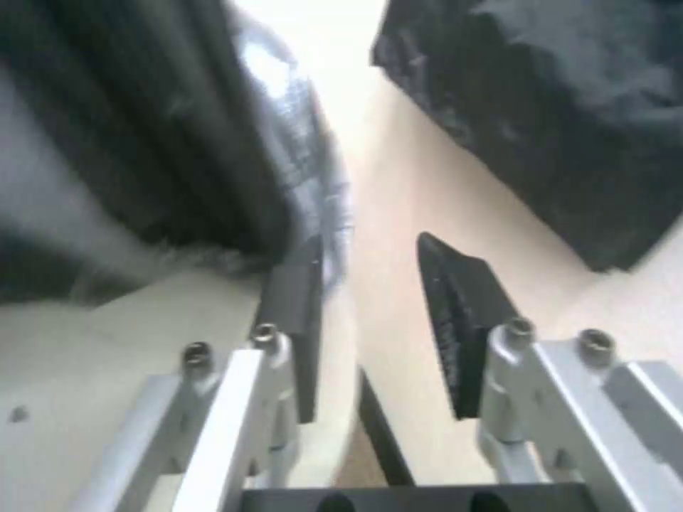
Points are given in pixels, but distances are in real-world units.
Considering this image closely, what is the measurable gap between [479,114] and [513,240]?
11.5 centimetres

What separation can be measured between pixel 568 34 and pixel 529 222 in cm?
13.7

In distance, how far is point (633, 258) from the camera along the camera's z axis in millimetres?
275

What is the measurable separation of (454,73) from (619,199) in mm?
155

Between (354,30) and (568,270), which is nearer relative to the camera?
(568,270)

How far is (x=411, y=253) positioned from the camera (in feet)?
1.608

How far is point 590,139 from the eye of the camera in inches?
10.22

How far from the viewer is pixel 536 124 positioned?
27.8 centimetres

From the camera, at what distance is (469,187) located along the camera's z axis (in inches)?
15.97

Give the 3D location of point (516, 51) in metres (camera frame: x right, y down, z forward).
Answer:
(0.140, -0.124, 0.277)

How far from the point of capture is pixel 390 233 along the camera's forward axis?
0.523 metres

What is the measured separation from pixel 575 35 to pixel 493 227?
0.162m

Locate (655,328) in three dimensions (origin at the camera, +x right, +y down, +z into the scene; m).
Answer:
(0.247, 0.042, 0.271)

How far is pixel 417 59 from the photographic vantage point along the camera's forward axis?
355 millimetres

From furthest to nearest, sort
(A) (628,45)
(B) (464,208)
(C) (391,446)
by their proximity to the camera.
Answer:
(C) (391,446) → (B) (464,208) → (A) (628,45)

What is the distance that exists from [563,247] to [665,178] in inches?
3.59

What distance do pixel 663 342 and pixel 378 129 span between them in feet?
1.230

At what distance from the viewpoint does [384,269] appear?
54.2cm

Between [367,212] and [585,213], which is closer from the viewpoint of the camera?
[585,213]

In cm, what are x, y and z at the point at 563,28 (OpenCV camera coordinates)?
(16.7, -13.0, 25.9)

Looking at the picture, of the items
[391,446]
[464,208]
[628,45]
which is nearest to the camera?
[628,45]

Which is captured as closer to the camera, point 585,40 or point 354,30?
point 585,40

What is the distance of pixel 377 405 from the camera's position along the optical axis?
23.52 inches
